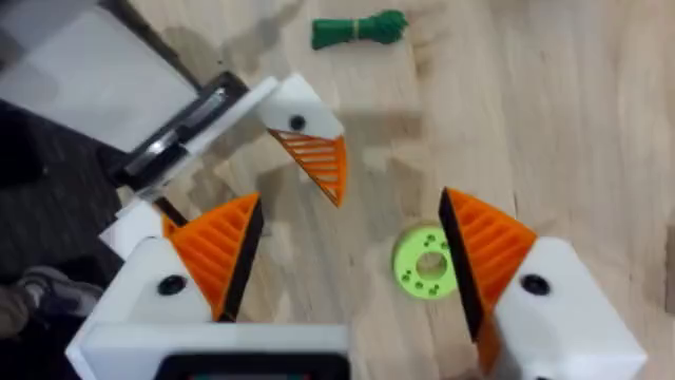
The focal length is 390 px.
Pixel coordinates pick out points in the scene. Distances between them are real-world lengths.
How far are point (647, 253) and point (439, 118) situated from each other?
33.0 cm

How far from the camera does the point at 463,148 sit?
0.454 meters

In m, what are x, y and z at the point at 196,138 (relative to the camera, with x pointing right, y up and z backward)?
(-0.090, 0.028, -0.240)

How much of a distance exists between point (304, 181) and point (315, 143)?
182mm

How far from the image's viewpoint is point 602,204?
18.87 inches

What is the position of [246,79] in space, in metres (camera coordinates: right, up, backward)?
(-0.105, 0.115, -0.423)

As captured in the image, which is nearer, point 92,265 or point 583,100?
point 583,100

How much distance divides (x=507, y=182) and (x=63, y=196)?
1.457 meters

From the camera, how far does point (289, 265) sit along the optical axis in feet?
1.530

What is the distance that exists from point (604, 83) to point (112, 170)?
0.510 meters

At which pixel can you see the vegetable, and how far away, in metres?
[358,31], 0.402 metres

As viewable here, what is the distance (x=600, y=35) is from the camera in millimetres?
441

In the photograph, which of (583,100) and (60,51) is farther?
(583,100)

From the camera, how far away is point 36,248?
4.454ft

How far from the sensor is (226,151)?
1.433ft

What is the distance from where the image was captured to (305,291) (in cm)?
47.4

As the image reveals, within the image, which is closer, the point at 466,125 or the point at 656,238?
the point at 466,125

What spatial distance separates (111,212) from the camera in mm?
1352
